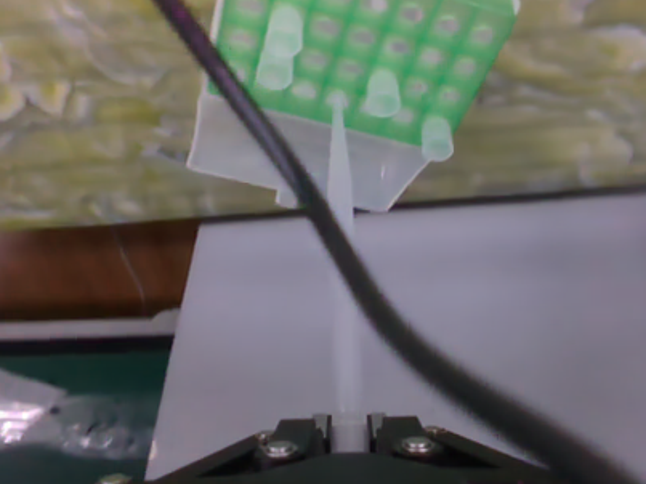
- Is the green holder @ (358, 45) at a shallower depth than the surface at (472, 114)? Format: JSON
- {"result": true}
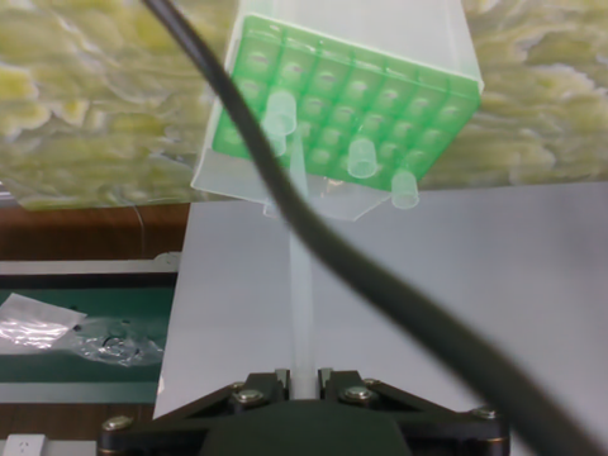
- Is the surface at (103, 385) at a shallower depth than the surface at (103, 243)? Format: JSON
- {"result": true}
